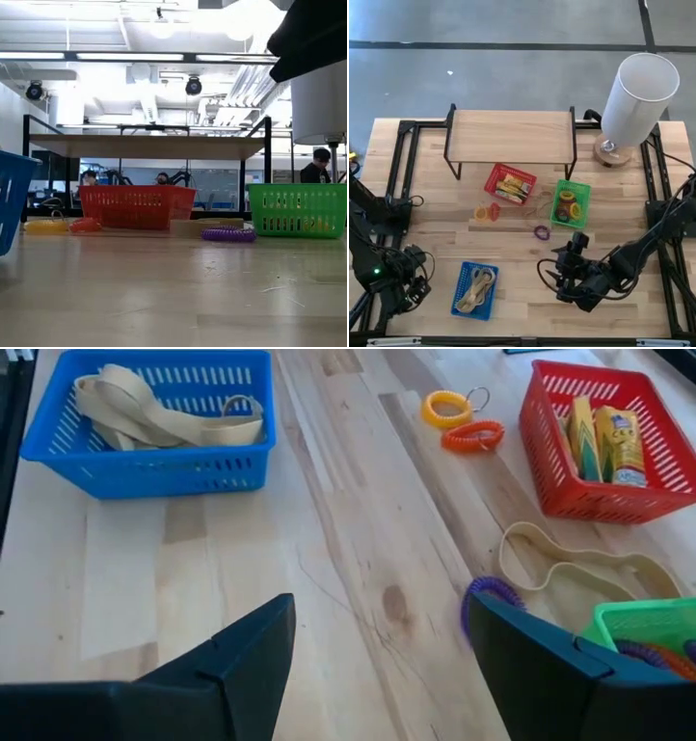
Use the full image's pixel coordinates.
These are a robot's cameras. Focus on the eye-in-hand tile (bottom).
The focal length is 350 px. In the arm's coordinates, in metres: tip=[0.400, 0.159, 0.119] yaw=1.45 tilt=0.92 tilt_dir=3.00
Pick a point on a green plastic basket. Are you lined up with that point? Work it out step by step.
Green plastic basket: at (641, 630)
Going straight down, the gripper lands at: (365, 684)
Offset right in the picture ≈ 0.182 m
Offset up in the picture ≈ 0.031 m
Picture right, in the arm's axes = (cos(yaw), sin(yaw)) = (cos(1.45), sin(1.45)) = (0.121, 0.993)
Picture up, in the arm's axes = (-sin(yaw), cos(yaw)) = (-0.993, 0.121)
Move = offset right × picture right + offset up × picture up = 0.182 × (0.121, 0.993) + 0.031 × (-0.993, 0.121) = (-0.009, 0.184) m
Goal = tip + move = (0.400, 0.159) + (-0.009, 0.184) = (0.391, 0.343) m
Length of the move = √((-0.009)² + 0.184²) = 0.184 m
Lined up (within 0.02 m)? 0.184 ≥ 0.02, so no
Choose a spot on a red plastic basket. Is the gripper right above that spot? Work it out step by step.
Red plastic basket: at (609, 441)
Going straight down, the gripper lands at: (365, 684)
Offset right in the picture ≈ 0.211 m
Offset up in the picture ≈ 0.191 m
Picture right, in the arm's axes = (cos(yaw), sin(yaw)) = (cos(1.45), sin(1.45)) = (0.121, 0.993)
Picture up, in the arm's axes = (-sin(yaw), cos(yaw)) = (-0.993, 0.121)
Move = offset right × picture right + offset up × picture up = 0.211 × (0.121, 0.993) + 0.191 × (-0.993, 0.121) = (-0.164, 0.233) m
Goal = tip + move = (0.400, 0.159) + (-0.164, 0.233) = (0.236, 0.392) m
Length of the move = √((-0.164)² + 0.233²) = 0.285 m
Lined up (within 0.02 m)? 0.285 ≥ 0.02, so no
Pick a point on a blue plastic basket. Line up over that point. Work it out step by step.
Blue plastic basket: at (174, 474)
Going straight down, the gripper lands at: (365, 684)
Offset right in the picture ≈ -0.135 m
Offset up in the picture ≈ 0.131 m
Picture right, in the arm's axes = (cos(yaw), sin(yaw)) = (cos(1.45), sin(1.45)) = (0.121, 0.993)
Picture up, in the arm's axes = (-sin(yaw), cos(yaw)) = (-0.993, 0.121)
Move = offset right × picture right + offset up × picture up = -0.135 × (0.121, 0.993) + 0.131 × (-0.993, 0.121) = (-0.146, -0.118) m
Goal = tip + move = (0.400, 0.159) + (-0.146, -0.118) = (0.254, 0.041) m
Length of the move = √((-0.146)² + (-0.118)²) = 0.188 m
Lined up already (within 0.02 m)? 0.188 ≥ 0.02, so no
